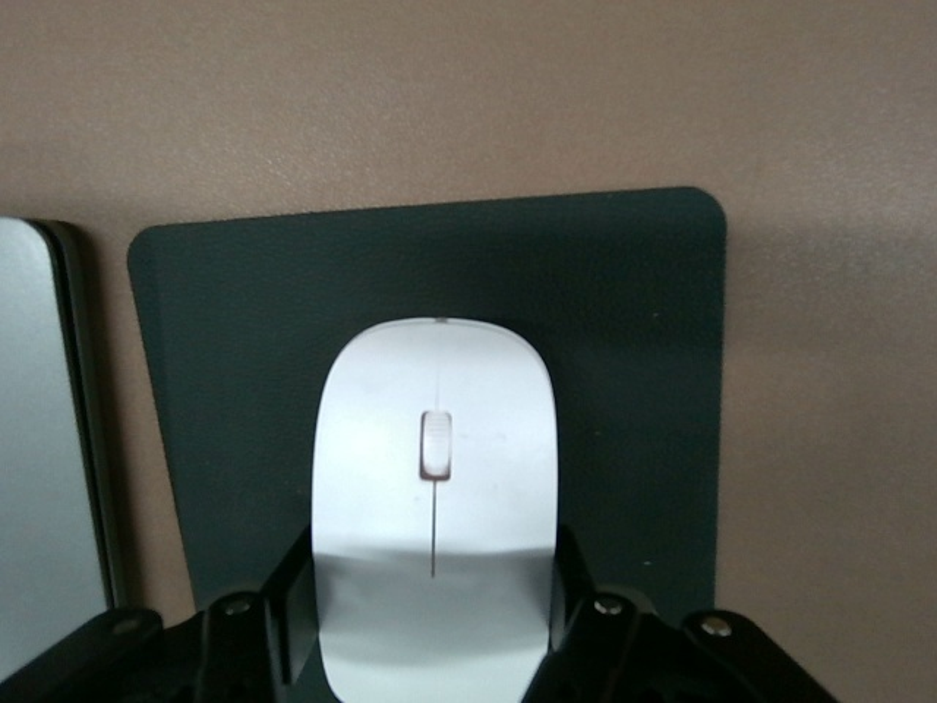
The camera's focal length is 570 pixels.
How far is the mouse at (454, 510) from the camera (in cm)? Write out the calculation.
Physical size: about 5.5 cm
Endpoints: (312, 510), (557, 510)
Size in pixels = 557 - 312 = 245 px
Depth = focal length * physical size / size in pixels = 570 * 5.5 / 245 = 12.8 cm
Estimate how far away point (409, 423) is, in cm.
12.6
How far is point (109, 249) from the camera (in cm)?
15.7
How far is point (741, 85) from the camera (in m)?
0.140
